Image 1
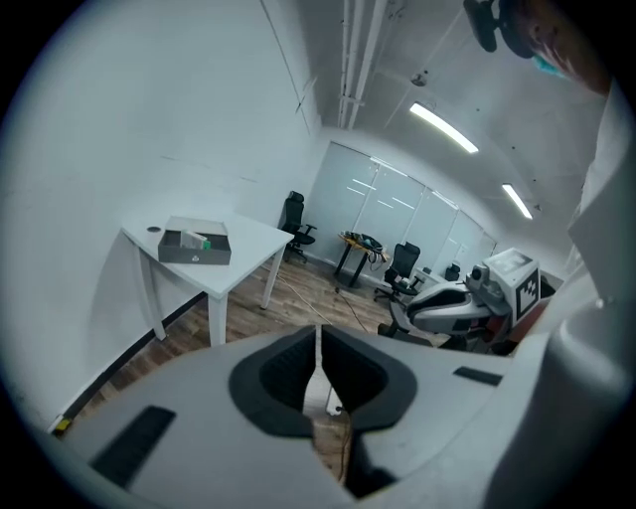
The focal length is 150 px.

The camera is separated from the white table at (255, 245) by 0.66 metres.
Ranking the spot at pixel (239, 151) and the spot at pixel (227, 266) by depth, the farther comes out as the spot at pixel (239, 151).
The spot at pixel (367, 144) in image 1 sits 2.41 metres from the camera.
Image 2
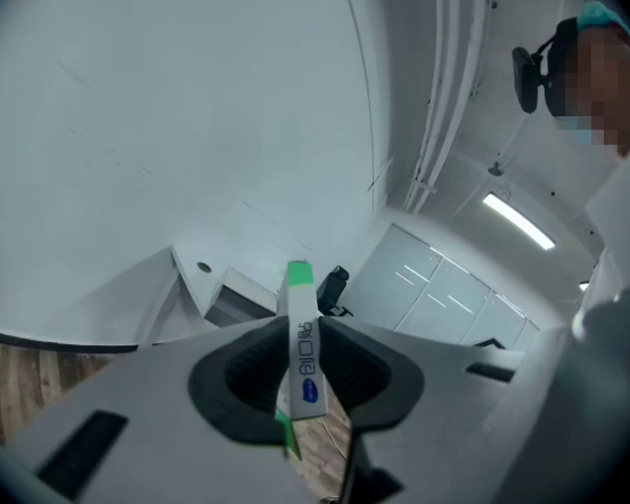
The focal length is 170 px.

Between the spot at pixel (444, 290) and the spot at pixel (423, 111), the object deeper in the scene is the spot at pixel (444, 290).
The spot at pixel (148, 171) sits 0.28 metres from the camera.
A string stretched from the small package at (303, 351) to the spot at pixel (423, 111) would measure 2.45 metres.
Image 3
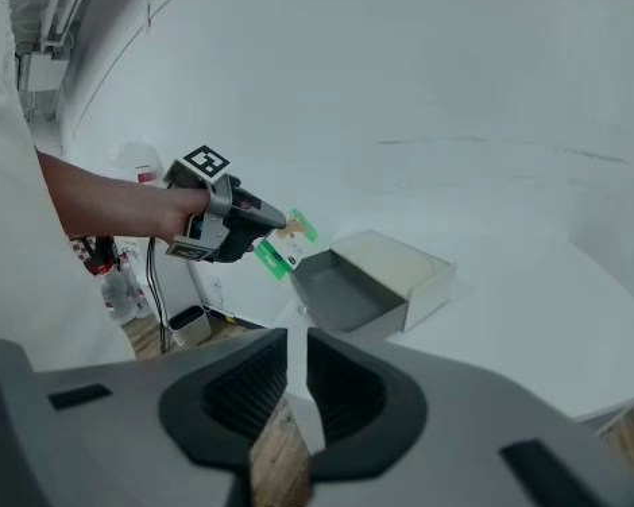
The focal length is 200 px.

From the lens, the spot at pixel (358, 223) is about 0.64 metres away.
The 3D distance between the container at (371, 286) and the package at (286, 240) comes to 0.15 metres.
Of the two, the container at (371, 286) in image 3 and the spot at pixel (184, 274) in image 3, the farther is the spot at pixel (184, 274) in image 3.
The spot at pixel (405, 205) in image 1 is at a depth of 2.66 metres.
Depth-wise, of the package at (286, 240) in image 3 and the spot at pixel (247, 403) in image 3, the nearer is the spot at pixel (247, 403) in image 3.
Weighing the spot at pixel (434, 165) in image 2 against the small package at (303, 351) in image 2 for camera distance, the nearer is the small package at (303, 351) in image 2.
